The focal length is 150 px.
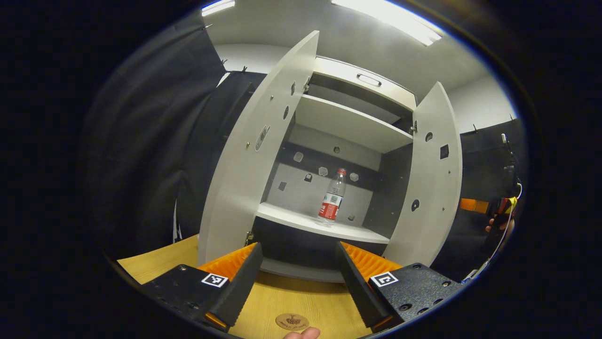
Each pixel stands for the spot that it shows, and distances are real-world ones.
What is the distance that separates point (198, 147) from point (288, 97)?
2.754 feet

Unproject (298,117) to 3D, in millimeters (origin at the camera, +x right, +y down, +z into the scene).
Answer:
(-5, -279, 651)

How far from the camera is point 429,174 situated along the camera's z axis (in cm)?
33.4

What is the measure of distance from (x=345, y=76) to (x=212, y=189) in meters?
0.651

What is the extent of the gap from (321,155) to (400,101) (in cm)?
48.0

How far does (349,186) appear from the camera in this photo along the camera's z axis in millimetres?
710

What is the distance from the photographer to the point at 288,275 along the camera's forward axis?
0.388 m

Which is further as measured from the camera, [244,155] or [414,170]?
[414,170]

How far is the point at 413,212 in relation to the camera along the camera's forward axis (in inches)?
13.86

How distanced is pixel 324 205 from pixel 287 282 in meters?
0.423

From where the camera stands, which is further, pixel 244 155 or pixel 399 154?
pixel 399 154

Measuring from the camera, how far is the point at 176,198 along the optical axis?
0.709 m

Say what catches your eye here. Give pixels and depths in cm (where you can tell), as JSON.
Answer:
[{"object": "cabinet shelf", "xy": [301, 221]}, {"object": "bottle", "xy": [330, 201], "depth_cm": 49.2}, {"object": "wooden table", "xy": [301, 301]}, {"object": "open cabinet", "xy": [350, 127], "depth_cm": 58.4}]

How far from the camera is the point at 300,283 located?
0.480 metres

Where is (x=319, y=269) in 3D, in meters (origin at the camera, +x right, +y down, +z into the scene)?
(0.075, 0.428, 0.462)

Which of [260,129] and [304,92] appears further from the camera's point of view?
[304,92]

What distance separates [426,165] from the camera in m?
0.357

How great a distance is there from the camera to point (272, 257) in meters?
0.482
